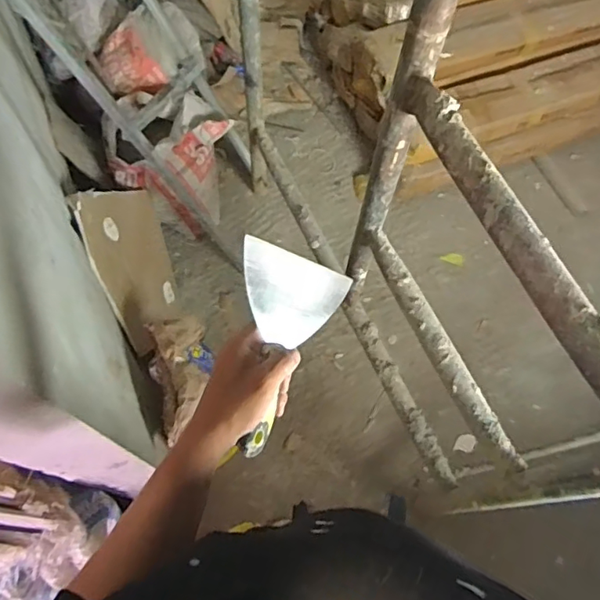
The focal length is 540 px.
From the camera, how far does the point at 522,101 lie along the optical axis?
6.223 ft

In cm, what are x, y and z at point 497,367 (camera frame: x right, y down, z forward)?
(62.0, 21.2, 170.9)

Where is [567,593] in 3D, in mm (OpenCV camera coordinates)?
(695, 762, 1416)

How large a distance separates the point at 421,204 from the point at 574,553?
3.812 ft

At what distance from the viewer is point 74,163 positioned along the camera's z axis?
145.9 cm

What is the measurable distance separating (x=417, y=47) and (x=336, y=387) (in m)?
1.21

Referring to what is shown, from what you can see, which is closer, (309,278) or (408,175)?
(309,278)

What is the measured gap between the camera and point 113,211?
1.31 m

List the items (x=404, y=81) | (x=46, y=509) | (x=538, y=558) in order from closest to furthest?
(x=404, y=81), (x=46, y=509), (x=538, y=558)

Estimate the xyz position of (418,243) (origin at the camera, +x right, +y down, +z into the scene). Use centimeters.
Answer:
(42.9, -20.5, 197.1)

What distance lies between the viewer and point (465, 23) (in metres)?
1.97

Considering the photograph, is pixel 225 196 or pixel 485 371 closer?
pixel 485 371

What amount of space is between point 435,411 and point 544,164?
1.06 metres

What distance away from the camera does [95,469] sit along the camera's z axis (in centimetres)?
87.0

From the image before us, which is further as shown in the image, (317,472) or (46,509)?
(317,472)

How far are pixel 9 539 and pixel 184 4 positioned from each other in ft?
6.03

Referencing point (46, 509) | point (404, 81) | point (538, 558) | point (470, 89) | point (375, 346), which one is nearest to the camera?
point (404, 81)

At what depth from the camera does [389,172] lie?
0.86 metres

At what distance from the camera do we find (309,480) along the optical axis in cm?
155.6

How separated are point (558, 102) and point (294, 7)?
1.09 m

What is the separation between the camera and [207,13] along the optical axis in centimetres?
200.6

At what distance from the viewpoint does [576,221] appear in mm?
1998

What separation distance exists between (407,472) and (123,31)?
5.085 feet
